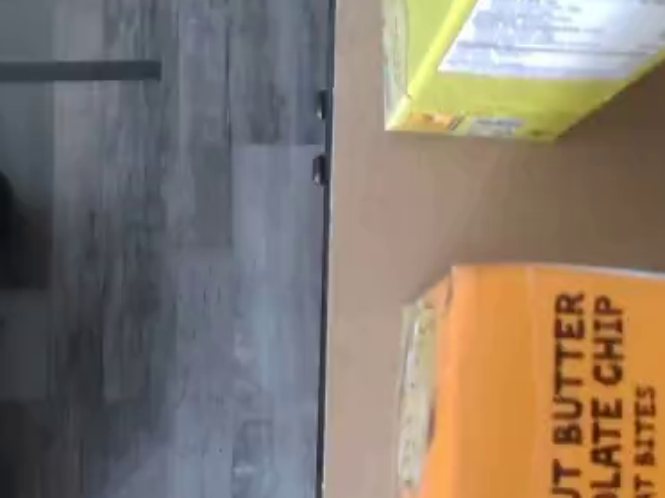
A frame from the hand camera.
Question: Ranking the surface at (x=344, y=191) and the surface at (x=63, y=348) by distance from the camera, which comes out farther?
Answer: the surface at (x=63, y=348)

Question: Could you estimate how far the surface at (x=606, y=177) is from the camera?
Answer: 12.2 in

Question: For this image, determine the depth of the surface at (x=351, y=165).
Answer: 12.2 in

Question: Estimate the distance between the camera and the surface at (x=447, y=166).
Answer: 12.2 in

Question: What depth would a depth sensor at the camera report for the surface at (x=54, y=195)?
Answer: 40.6 in

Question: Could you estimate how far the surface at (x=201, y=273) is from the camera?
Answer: 40.2 in

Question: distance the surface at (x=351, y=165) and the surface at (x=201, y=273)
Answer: 28.6 in

